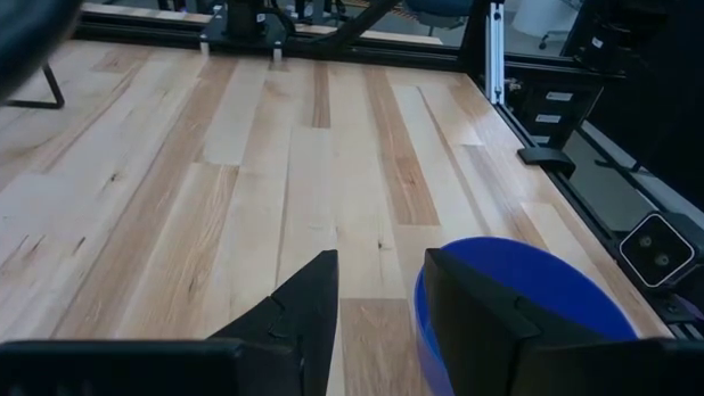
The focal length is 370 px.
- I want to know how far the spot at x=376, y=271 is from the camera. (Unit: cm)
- 27.4 cm
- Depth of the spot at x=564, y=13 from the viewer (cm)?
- 338.1 cm
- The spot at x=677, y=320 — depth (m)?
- 0.261 m
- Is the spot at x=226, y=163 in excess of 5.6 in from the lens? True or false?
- true
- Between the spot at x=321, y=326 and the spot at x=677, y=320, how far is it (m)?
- 0.309 m
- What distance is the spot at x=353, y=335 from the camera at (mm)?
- 232 mm
